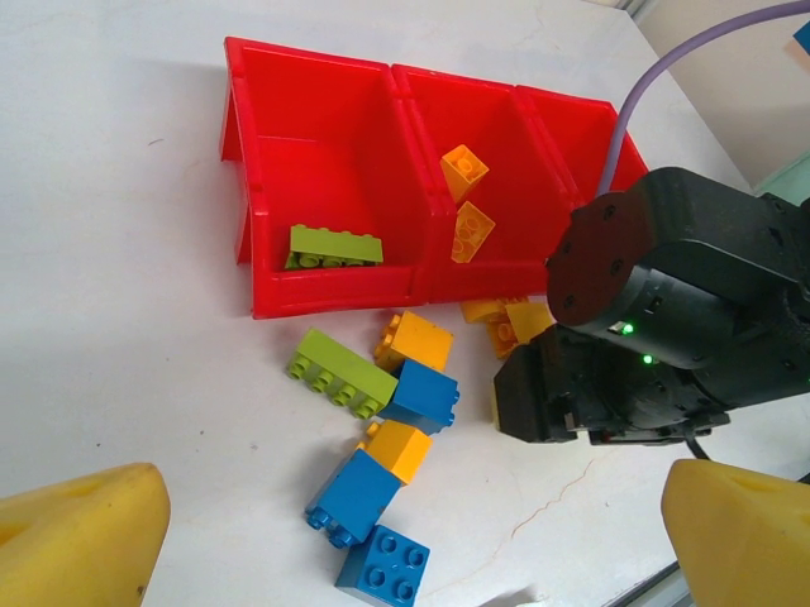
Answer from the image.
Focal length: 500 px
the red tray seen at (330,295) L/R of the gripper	Left.
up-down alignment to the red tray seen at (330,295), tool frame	Down: 5.8 centimetres.
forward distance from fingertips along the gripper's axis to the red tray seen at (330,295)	21.2 centimetres.
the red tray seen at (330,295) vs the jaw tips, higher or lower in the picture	Higher.
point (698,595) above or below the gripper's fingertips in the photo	Below.
